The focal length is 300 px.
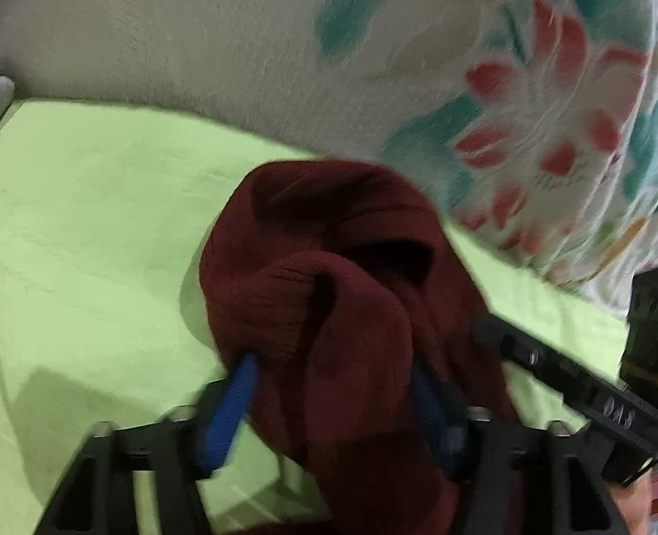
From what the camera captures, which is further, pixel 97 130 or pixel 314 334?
pixel 97 130

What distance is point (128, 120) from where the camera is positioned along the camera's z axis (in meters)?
0.136

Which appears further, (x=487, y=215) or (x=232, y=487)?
(x=487, y=215)

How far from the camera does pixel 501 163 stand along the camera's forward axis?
172 mm

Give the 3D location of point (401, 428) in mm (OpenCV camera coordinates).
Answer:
(26, 57, 93)

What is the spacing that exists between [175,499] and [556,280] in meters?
0.374

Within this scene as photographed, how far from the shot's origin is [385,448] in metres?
0.091

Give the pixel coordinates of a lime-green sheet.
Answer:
(73, 225)

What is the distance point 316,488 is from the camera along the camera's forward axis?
117 millimetres

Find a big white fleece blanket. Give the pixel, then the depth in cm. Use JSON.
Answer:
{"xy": [385, 52], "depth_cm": 12.4}

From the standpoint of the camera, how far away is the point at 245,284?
0.102 meters

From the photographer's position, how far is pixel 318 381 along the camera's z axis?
101 millimetres

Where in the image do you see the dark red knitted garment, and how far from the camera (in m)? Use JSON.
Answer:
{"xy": [318, 263], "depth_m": 0.101}

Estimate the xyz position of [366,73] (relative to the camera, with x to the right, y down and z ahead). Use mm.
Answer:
(20, -106, 136)

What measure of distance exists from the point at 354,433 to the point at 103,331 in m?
0.116

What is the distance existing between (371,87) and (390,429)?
0.544 ft

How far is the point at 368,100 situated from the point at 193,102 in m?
0.106

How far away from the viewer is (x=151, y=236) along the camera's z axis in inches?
5.01

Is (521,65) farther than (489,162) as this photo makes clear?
No

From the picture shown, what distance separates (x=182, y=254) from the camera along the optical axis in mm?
132
